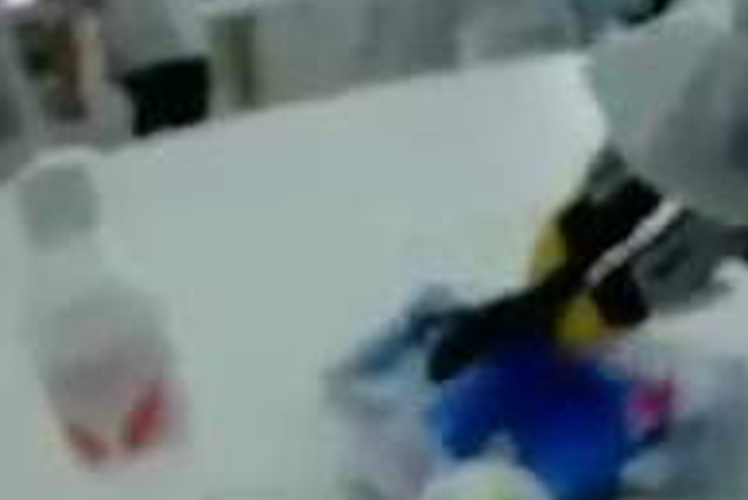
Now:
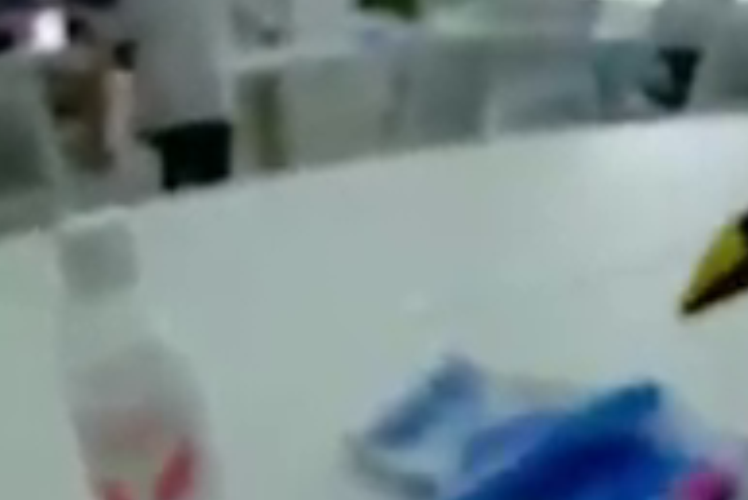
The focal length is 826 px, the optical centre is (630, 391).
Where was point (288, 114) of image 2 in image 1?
[264, 53]
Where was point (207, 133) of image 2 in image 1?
[179, 75]
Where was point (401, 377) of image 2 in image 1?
[376, 309]
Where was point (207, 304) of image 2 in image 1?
[183, 241]
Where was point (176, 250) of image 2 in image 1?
[139, 192]
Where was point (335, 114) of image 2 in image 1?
[310, 51]
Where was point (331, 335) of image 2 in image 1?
[307, 265]
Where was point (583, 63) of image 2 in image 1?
out of view
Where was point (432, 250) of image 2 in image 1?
[407, 177]
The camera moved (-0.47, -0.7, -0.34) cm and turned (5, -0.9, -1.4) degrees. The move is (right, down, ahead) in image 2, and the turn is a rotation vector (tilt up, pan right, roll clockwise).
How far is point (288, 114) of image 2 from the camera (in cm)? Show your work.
Same point in image 1: (264, 53)
Lens distortion: too large to triangulate
Depth by eye: about 284.1 cm
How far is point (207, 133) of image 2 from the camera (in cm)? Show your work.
Same point in image 1: (179, 75)
Lens distortion: too large to triangulate
Depth by eye: about 244.7 cm
